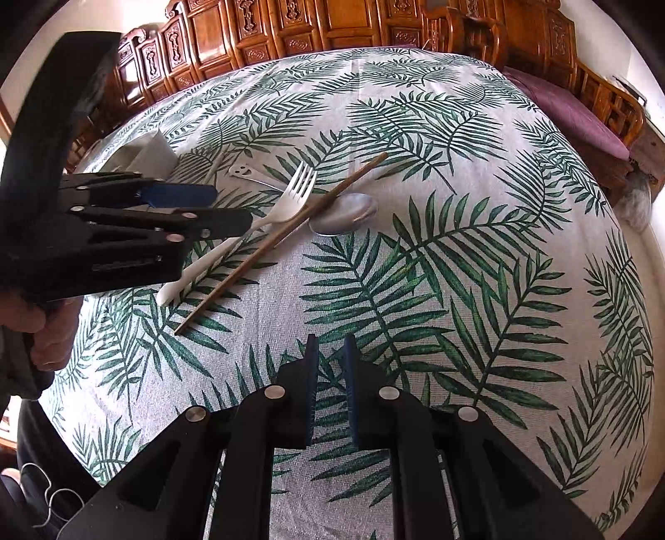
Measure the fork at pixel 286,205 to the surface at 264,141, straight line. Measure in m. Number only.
0.117
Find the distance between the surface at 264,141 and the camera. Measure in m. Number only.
0.238
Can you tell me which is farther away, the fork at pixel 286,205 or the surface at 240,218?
fork at pixel 286,205
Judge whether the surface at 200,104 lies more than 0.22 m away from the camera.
Yes
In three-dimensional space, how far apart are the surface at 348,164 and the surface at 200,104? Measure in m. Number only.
0.417
